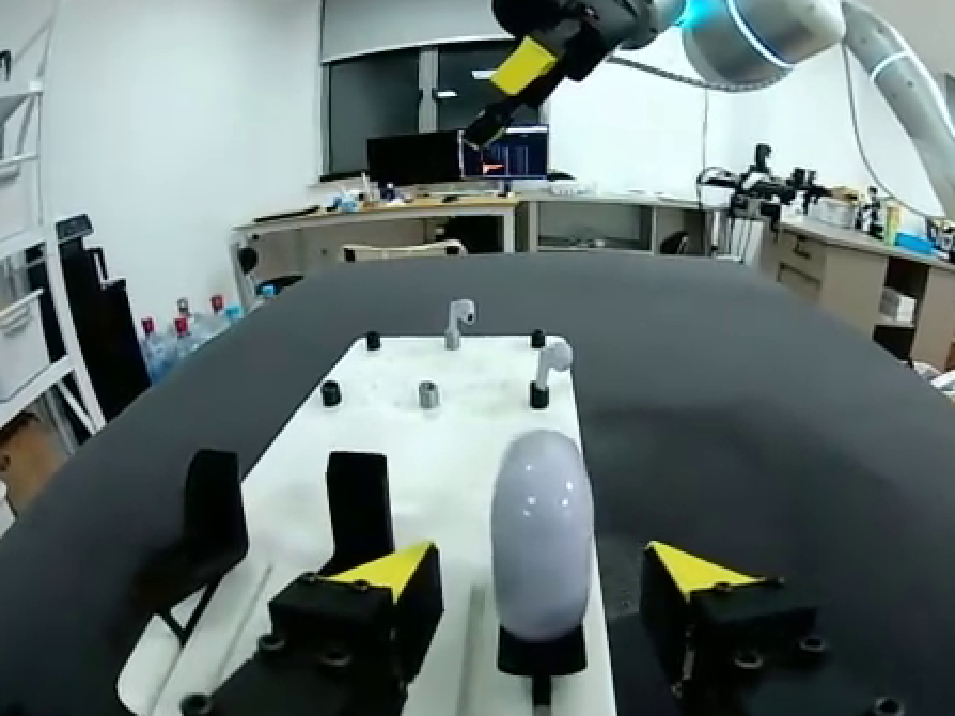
In the wrist camera image, does the earbud case at <541, 526> need to be moved right or left to be at the black stand at <359, 494>? -> Left
At a 1 centimetre opening, is the earbud case at <541, 526> too wide for the gripper fingers? -> Yes
Which way does the earbud case at <541, 526> need to move relative to the camera to reach the black stand at <359, 494>, farther or closer? -> Farther
